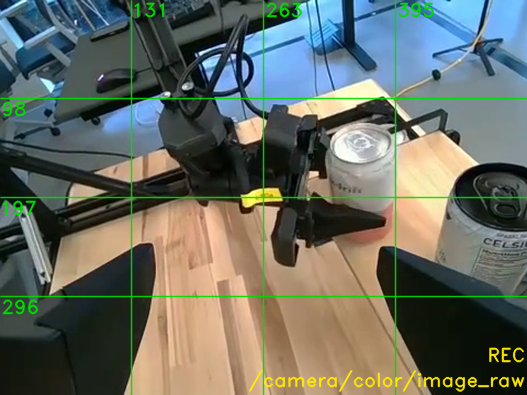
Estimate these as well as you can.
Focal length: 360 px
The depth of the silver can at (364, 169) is 0.319 m.
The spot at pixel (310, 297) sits 0.529 m from the camera.
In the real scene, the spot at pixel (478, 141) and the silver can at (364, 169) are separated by 1.786 m, point to point.
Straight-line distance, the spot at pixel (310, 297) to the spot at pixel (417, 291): 0.459 m.
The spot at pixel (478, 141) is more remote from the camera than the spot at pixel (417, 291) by 1.710 m.
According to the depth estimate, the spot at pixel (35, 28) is 2.696 m from the camera.
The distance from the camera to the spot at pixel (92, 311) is 0.066 m.
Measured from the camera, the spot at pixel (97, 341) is 0.068 m away.
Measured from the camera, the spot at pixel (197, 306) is 0.557 m away.
